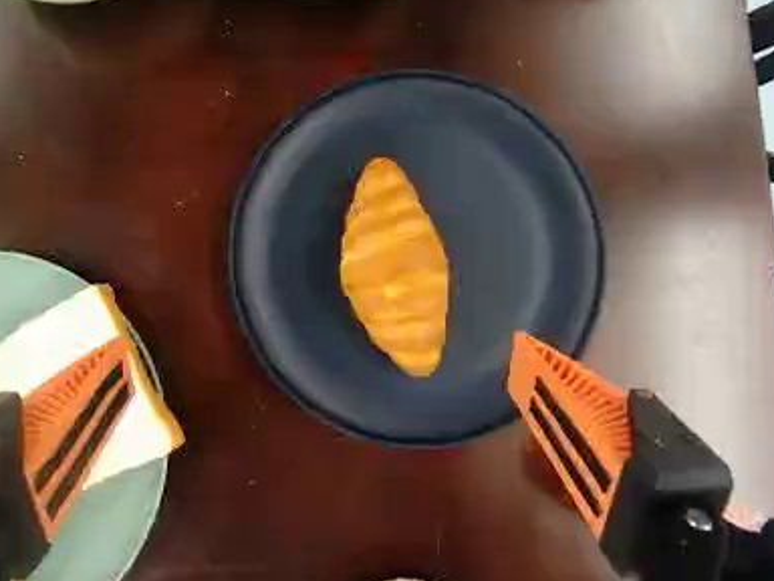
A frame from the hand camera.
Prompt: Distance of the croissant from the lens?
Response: 29.8 centimeters.

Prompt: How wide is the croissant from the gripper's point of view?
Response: 6.6 centimeters.

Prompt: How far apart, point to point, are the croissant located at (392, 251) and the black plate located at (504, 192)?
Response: 10.9 centimeters.

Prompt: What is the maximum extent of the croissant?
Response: 13.0 centimeters.

